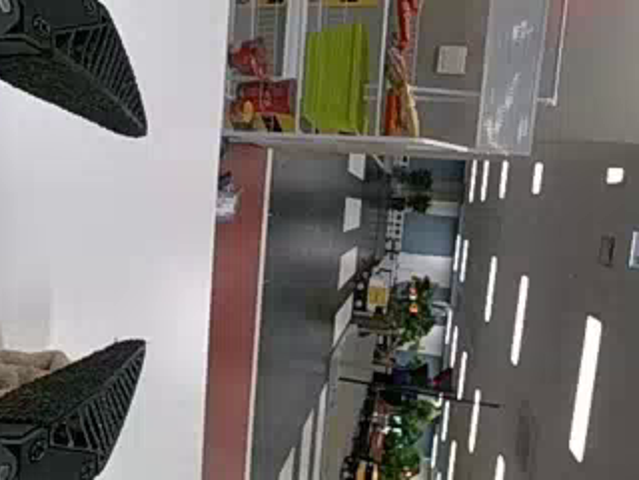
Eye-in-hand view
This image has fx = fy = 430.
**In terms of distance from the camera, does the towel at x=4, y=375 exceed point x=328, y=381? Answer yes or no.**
no

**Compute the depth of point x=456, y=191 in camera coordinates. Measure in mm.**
9488 mm

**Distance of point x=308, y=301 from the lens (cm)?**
489.0 cm

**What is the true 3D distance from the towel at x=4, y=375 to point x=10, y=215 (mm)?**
104 mm

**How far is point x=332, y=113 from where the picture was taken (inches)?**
58.5 in

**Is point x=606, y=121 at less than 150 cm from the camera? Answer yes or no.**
no

